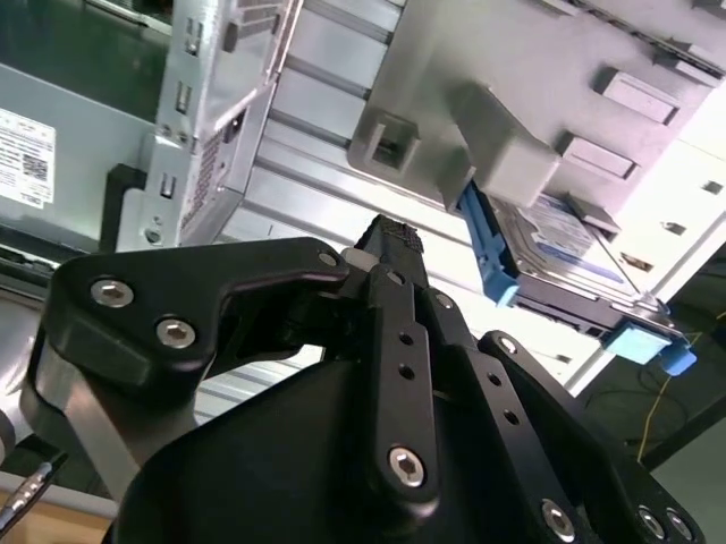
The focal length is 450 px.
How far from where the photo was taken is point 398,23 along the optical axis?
29.7cm

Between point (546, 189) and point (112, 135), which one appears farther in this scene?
point (546, 189)

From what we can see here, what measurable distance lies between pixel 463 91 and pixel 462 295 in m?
0.183

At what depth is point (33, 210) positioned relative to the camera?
0.209 meters

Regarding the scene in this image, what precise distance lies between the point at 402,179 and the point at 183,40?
0.221m

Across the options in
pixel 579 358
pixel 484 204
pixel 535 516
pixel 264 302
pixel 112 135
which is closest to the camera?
pixel 535 516

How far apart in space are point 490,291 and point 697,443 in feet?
6.532

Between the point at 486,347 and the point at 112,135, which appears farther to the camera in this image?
the point at 112,135

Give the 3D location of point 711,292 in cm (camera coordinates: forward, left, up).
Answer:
(133.7, -105.5, -7.4)

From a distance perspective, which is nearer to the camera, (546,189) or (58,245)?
(58,245)

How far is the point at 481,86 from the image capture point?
31.1 centimetres

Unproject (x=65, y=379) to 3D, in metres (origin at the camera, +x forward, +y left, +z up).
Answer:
(0.073, 0.049, -0.018)

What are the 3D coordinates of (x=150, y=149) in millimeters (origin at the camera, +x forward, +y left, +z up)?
(191, 90, 51)

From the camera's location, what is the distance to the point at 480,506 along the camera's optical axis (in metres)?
0.073

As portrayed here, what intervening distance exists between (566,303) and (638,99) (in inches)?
6.98

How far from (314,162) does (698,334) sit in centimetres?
161.8

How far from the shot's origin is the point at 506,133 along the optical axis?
0.669ft

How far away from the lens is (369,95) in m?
0.326

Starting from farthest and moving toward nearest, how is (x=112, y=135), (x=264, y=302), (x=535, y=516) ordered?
(x=112, y=135)
(x=264, y=302)
(x=535, y=516)

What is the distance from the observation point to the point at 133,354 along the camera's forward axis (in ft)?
0.219

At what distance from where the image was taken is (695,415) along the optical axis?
5.497 ft

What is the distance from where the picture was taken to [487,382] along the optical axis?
9.5 centimetres

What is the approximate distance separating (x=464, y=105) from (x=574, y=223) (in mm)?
114
